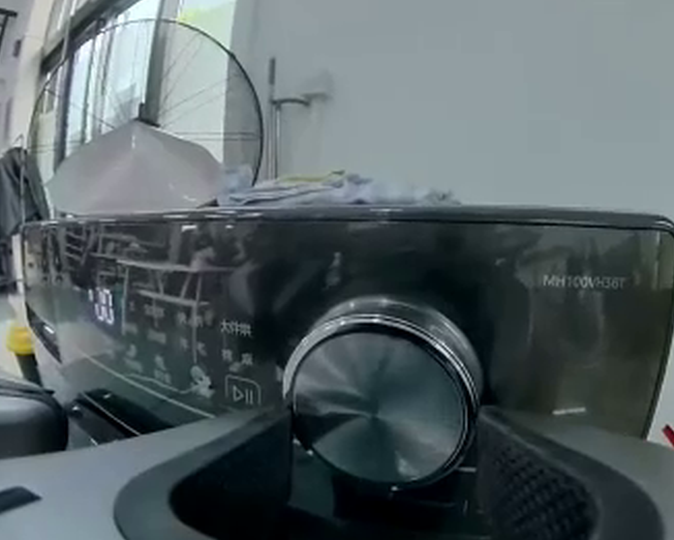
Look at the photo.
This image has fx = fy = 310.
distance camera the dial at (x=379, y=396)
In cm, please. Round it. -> Looks like 9 centimetres.
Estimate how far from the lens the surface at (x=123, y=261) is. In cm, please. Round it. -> It's 16 centimetres away.
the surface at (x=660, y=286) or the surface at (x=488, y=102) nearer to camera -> The surface at (x=660, y=286) is closer to the camera.
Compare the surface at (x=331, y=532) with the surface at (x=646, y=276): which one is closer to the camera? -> The closer one is the surface at (x=646, y=276).
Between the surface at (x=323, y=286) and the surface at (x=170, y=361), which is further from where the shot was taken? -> The farther one is the surface at (x=170, y=361).
